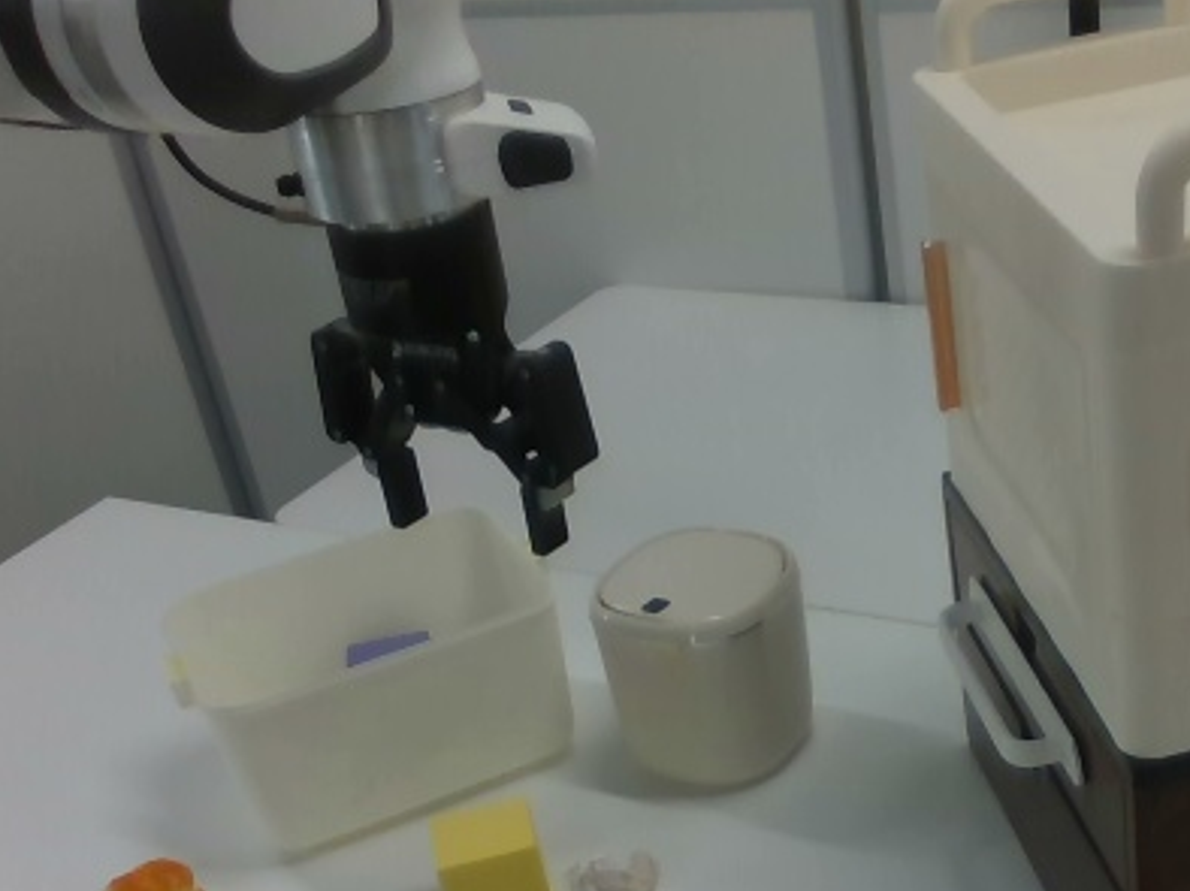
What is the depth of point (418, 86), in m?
0.77
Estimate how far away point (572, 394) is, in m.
0.85
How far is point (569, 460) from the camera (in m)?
0.85
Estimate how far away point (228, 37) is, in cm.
68.0
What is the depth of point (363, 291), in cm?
82.2
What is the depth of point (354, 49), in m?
0.72
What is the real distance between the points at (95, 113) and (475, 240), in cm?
16.6
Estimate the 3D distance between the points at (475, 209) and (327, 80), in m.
0.13
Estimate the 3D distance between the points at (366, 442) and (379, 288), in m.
0.11
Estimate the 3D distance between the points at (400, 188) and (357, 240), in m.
0.04
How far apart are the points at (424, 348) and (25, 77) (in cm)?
20.3
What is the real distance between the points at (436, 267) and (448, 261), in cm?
0.6
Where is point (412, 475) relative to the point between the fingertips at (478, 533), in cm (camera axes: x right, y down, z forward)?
-3.6, -3.1, 1.4
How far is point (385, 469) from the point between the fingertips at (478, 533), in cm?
5.6
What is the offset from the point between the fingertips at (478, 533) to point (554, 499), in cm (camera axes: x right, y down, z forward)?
4.4, -1.2, -4.3
